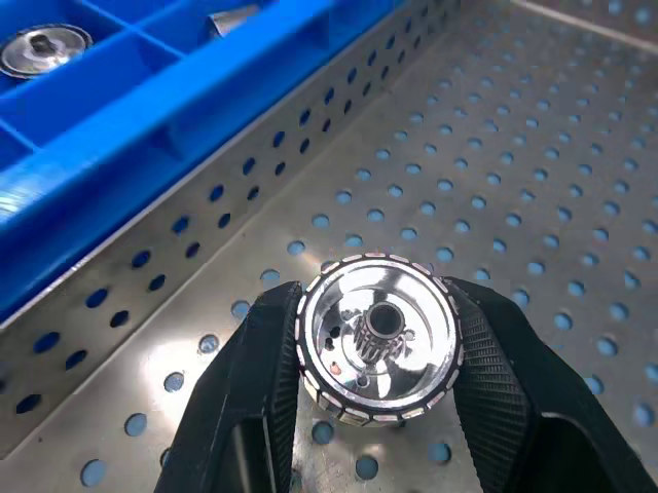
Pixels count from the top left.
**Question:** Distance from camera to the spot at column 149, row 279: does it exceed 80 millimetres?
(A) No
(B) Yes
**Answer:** B

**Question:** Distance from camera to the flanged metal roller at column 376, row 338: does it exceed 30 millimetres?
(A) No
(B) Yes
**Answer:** B

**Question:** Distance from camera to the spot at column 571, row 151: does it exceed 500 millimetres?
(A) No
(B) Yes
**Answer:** A

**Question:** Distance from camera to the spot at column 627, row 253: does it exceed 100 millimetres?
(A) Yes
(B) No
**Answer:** A

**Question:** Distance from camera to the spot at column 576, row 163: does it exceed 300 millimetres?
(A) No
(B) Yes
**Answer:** A

